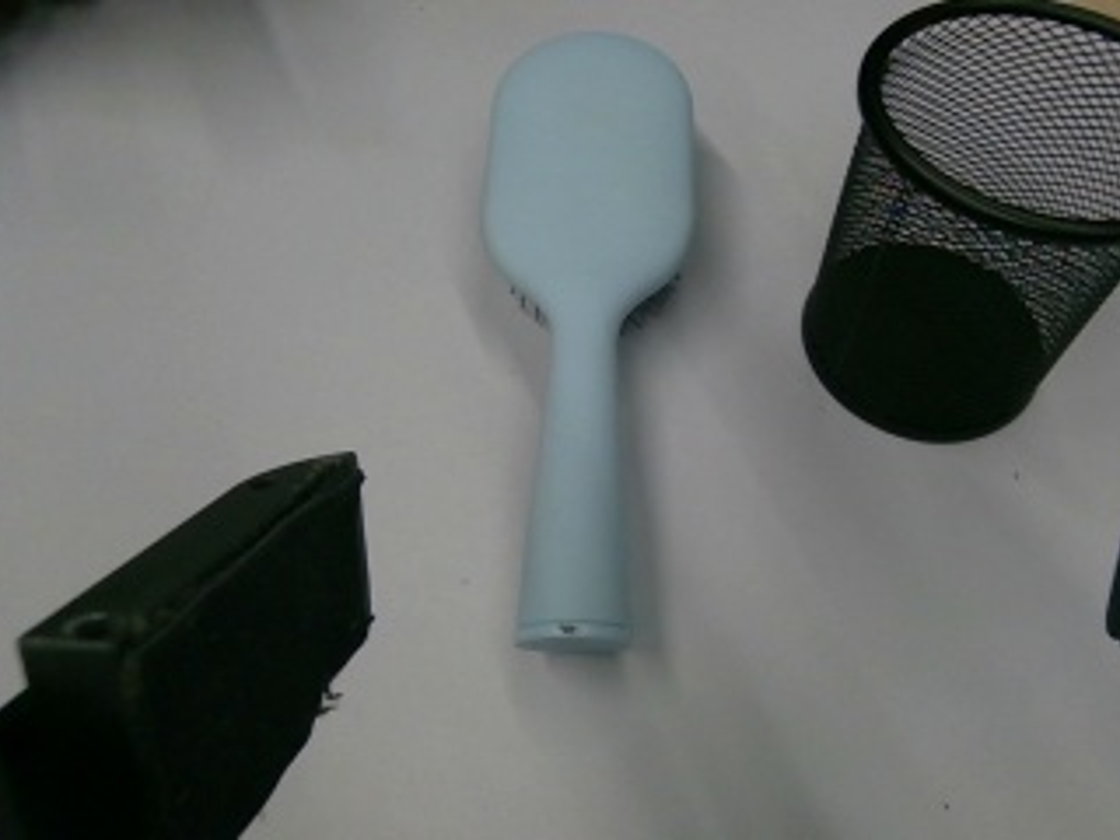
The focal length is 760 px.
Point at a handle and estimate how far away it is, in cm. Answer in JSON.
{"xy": [572, 610], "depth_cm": 18.8}
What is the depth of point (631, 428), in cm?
24.9
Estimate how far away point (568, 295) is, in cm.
23.3
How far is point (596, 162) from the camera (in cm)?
25.1
